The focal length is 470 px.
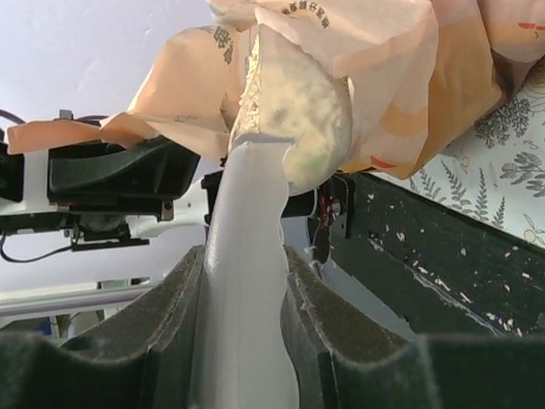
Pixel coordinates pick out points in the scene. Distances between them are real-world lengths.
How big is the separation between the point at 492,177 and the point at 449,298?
0.107m

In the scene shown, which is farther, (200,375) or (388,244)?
(388,244)

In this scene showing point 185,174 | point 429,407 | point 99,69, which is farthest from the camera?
point 99,69

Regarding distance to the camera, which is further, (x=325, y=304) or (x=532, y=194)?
(x=532, y=194)

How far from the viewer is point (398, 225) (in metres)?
0.441

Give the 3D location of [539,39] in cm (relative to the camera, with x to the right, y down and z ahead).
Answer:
(13.7, -8.5, 24.1)

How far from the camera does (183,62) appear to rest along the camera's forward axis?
0.806 ft

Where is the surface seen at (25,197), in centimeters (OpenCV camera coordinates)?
(-18.1, -0.5, 33.0)

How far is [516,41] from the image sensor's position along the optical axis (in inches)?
9.61

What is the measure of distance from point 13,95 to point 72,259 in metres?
0.318

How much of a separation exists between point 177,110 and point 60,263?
730 mm

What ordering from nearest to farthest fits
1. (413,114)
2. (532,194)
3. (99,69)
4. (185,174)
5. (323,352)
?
1. (323,352)
2. (413,114)
3. (532,194)
4. (185,174)
5. (99,69)

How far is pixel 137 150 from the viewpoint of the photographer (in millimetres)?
315

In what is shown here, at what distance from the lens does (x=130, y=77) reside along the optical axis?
2.693 feet

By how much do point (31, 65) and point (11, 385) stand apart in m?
0.876

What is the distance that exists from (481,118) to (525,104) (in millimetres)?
25

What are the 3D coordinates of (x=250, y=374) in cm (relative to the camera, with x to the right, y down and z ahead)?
(-0.5, 3.7, 10.1)

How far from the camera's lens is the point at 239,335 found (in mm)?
108

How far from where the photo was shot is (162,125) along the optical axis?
0.831 ft

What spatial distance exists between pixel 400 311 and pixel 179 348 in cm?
39.7

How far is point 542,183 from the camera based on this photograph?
277 millimetres

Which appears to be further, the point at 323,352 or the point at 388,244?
the point at 388,244

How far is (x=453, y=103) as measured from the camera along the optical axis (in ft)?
0.876
